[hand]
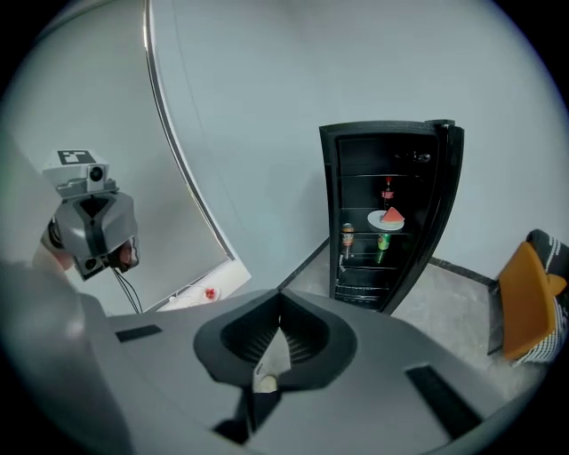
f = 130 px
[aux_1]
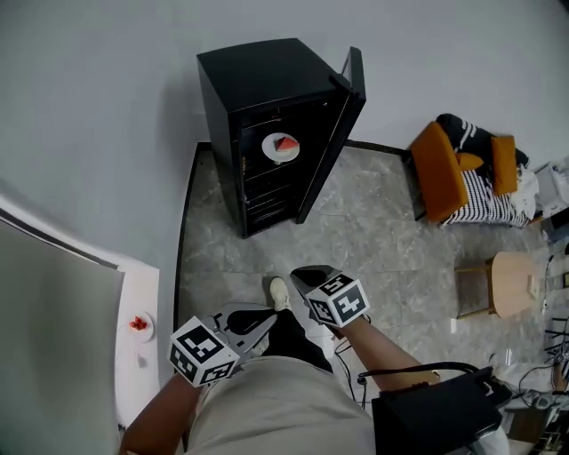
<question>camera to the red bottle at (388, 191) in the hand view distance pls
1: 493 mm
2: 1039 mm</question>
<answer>1</answer>
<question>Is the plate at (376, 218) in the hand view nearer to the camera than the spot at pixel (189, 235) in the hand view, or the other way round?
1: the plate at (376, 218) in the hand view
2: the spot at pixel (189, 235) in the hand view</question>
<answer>1</answer>
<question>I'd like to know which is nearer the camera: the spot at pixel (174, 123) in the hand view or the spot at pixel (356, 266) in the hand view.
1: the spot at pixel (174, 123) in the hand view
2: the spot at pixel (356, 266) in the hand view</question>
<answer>1</answer>
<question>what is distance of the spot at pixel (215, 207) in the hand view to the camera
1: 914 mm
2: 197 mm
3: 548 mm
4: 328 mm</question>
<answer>3</answer>
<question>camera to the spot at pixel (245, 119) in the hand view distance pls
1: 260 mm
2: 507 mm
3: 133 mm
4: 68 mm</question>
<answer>2</answer>
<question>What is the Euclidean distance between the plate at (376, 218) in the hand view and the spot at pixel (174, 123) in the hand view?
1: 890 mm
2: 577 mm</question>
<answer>1</answer>
